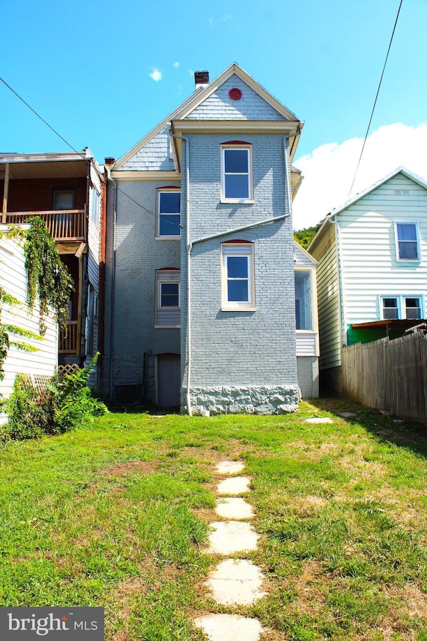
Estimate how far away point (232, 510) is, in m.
5.25
